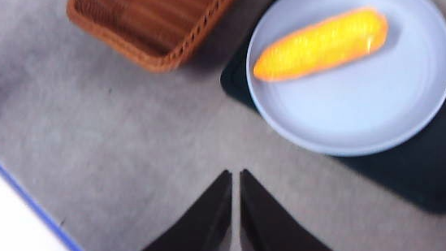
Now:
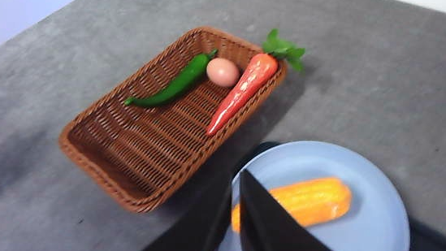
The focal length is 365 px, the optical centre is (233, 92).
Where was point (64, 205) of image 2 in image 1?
[91, 78]
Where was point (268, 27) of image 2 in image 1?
out of view
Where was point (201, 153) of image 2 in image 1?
[216, 4]
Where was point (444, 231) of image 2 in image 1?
out of view
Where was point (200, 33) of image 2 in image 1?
out of view
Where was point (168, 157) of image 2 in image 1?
[183, 16]
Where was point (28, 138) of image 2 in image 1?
[39, 19]
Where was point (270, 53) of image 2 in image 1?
out of view
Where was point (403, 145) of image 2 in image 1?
out of view
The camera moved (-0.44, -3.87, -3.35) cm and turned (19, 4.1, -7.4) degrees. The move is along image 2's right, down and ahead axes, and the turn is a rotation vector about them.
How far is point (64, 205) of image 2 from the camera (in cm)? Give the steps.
Same point in image 1: (91, 78)
Lens distortion: small
Without the rotation = (91, 78) rotated by (-19, -4.1, 7.4) degrees = (49, 182)
Shift in y = 182 - 205 = -23 px
Pixels from centre = 182 - 92 = 90 px
Depth = (focal length × move down - pixels from centre × move ahead) / shift = (365 × (-3.87) - 90 × (-3.35)) / (-23) = (-1412.55 - (-301.5)) / (-23) = -1111.05 / (-23) = 48.3 cm
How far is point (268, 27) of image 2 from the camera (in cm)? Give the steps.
Same point in image 1: out of view, so can't triangulate
Estimated depth ≈ 69.3 cm
